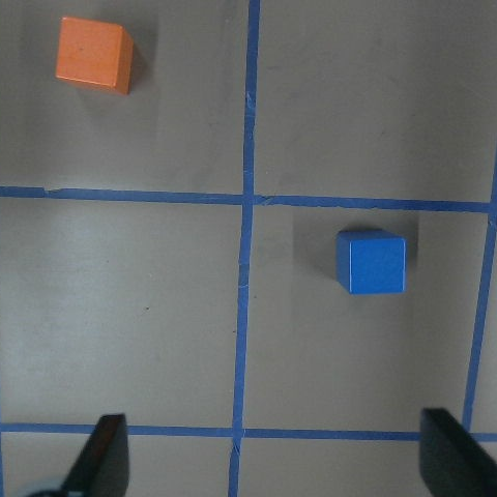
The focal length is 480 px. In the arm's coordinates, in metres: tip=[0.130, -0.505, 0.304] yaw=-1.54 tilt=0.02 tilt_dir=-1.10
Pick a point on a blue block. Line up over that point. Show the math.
Blue block: at (370, 256)
Spot straight below the gripper: (241, 276)
Offset right in the image: about 0.109 m
Offset up in the image: about 0.023 m
Image right, in the arm's axes = (cos(yaw), sin(yaw)) = (cos(-1.54), sin(-1.54)) = (0.031, -1.000)
Image up, in the arm's axes = (-sin(yaw), cos(yaw)) = (1.000, 0.031)
Move = offset right * image right + offset up * image up = 0.109 * (0.031, -1.000) + 0.023 * (1.000, 0.031) = (0.026, -0.108) m
New position = tip + move = (0.130, -0.505) + (0.026, -0.108) = (0.156, -0.613) m
Distance to move = sqrt(0.026^2 + (-0.108)^2) = 0.111 m
Lined up before moving (within 0.02 m)? 0.111 >= 0.02, so no
